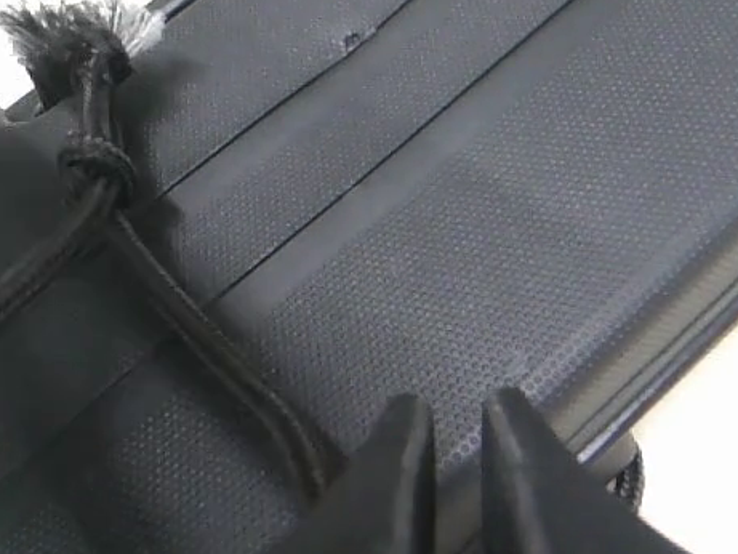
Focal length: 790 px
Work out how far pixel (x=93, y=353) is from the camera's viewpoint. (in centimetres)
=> 18.6
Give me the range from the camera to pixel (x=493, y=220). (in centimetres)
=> 17.3
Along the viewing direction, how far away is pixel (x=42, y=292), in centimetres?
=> 20.1
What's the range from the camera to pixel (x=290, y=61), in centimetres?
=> 21.8
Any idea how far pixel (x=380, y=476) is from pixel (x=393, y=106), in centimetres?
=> 12.8
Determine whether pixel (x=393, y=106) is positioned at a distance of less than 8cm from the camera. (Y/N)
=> N
